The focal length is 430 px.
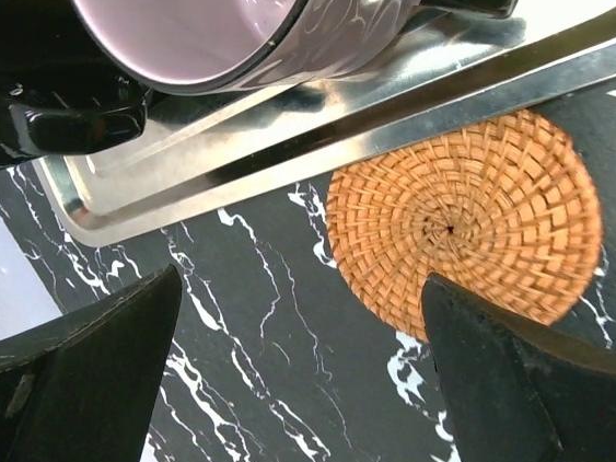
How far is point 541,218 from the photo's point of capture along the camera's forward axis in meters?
0.16

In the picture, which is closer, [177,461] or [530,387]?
[530,387]

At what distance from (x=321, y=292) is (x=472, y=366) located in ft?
0.39

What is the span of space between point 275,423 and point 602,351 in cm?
22.3

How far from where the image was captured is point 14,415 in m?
0.07

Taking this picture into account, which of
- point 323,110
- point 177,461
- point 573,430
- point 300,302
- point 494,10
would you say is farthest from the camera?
point 177,461

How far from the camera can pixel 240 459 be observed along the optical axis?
0.969 ft

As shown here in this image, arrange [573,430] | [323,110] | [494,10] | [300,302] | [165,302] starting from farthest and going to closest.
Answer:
[300,302] → [323,110] → [165,302] → [494,10] → [573,430]

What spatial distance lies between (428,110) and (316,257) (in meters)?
0.09

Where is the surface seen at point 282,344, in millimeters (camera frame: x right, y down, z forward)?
(-14, 64, 243)

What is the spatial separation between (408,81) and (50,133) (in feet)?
0.42

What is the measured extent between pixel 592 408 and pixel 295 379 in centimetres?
20.1

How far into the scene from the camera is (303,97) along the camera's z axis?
7.46 inches

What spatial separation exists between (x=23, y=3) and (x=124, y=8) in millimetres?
52

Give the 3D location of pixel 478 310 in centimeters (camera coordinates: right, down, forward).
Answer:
(4.2, 1.9, 10.5)

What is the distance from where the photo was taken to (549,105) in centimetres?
14.9

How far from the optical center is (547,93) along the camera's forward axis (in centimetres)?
13.9

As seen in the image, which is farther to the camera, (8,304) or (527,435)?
(8,304)

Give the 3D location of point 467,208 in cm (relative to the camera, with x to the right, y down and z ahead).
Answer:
(6.2, -0.9, 16.8)

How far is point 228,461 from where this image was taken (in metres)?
0.30

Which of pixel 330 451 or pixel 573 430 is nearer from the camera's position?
pixel 573 430

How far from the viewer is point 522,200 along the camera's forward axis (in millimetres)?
159

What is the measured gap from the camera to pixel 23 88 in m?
0.13
